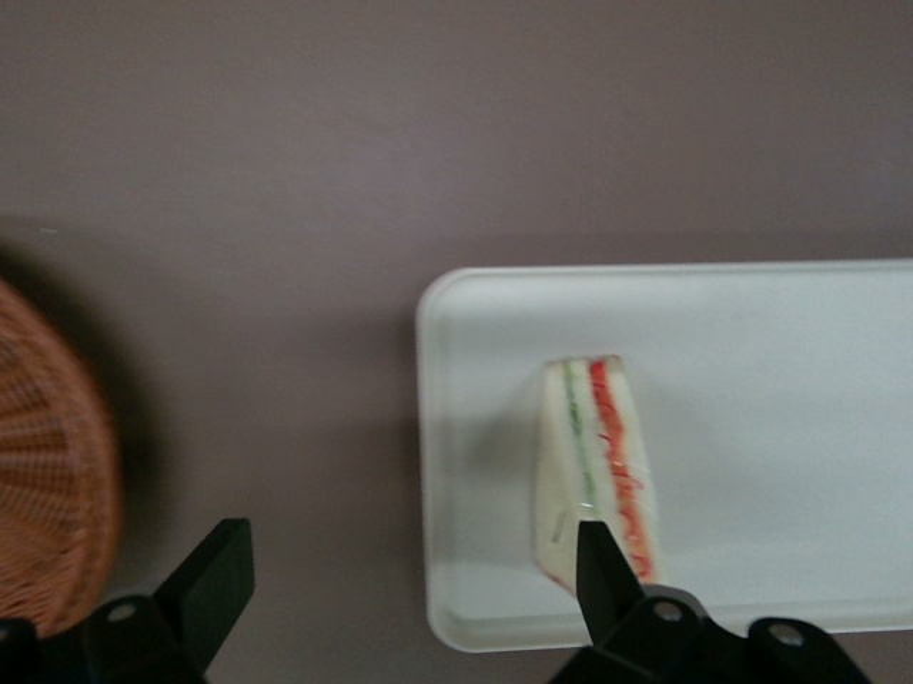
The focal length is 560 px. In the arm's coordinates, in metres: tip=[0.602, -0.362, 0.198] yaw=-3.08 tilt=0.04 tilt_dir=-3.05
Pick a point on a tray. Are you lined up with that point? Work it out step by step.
Tray: at (798, 342)
Spot straight below the gripper: (426, 382)
Gap right in the picture ≈ 0.244 m
Gap up in the picture ≈ 0.021 m
Picture right, in the arm's axes = (cos(yaw), sin(yaw)) = (cos(-3.08), sin(-3.08)) = (-0.998, -0.062)
Picture up, in the arm's axes = (-sin(yaw), cos(yaw)) = (0.062, -0.998)
Move = gap right · picture right + gap up · picture up = 0.244 · (-0.998, -0.062) + 0.021 · (0.062, -0.998) = (-0.242, -0.036) m
Goal = tip + move = (0.602, -0.362) + (-0.242, -0.036) = (0.360, -0.398) m
Distance to move = √((-0.242)² + (-0.036)²) = 0.245 m
Lined up (within 0.02 m)? 0.245 ≥ 0.02, so no
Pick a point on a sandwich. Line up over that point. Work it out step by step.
Sandwich: at (597, 465)
Spot straight below the gripper: (426, 382)
Gap right in the picture ≈ 0.095 m
Gap up in the picture ≈ -0.037 m
Picture right, in the arm's axes = (cos(yaw), sin(yaw)) = (cos(-3.08), sin(-3.08)) = (-0.998, -0.062)
Picture up, in the arm's axes = (-sin(yaw), cos(yaw)) = (0.062, -0.998)
Move = gap right · picture right + gap up · picture up = 0.095 · (-0.998, -0.062) + (-0.037) · (0.062, -0.998) = (-0.097, 0.031) m
Goal = tip + move = (0.602, -0.362) + (-0.097, 0.031) = (0.505, -0.331) m
Distance to move = √((-0.097)² + 0.031²) = 0.102 m
Lined up before the move (within 0.02 m)? 0.102 ≥ 0.02, so no
